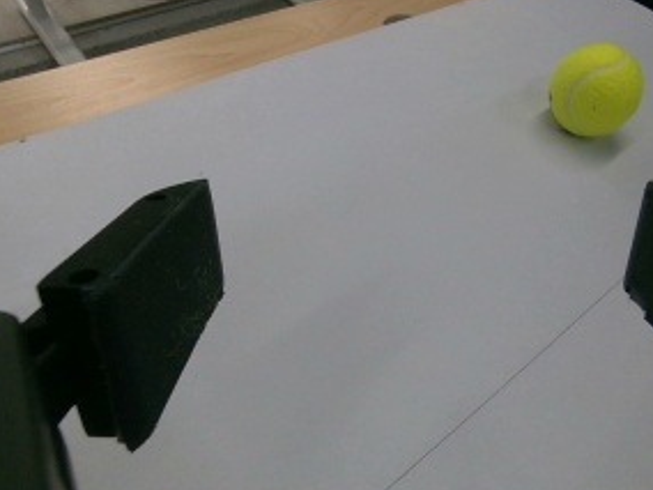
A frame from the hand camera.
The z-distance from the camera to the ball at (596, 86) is 0.345 m.
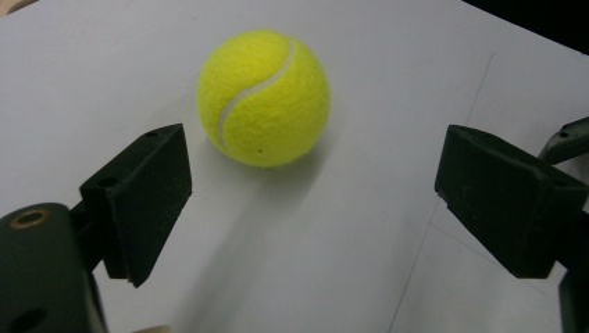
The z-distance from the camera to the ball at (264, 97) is 0.124 m.
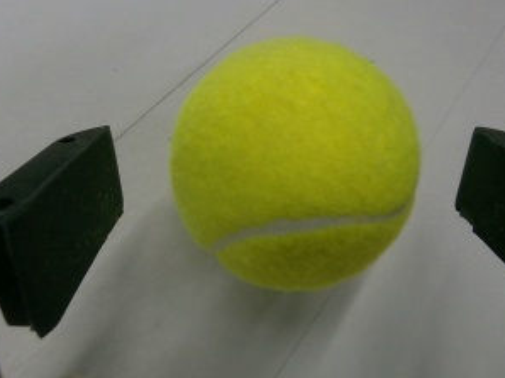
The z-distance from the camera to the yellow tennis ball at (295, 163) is 0.071 m.
